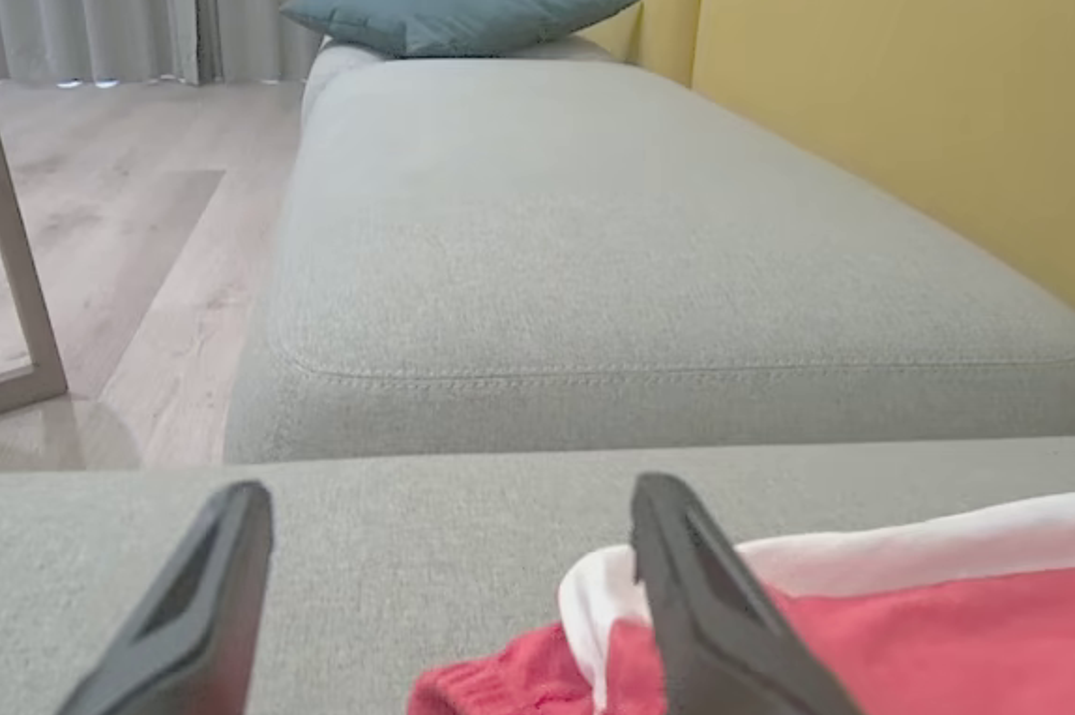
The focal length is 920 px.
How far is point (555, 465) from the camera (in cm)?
37.4
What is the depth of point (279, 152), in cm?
242.6
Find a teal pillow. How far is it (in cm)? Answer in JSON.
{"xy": [474, 0], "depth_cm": 151.0}
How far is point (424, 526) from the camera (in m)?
0.32
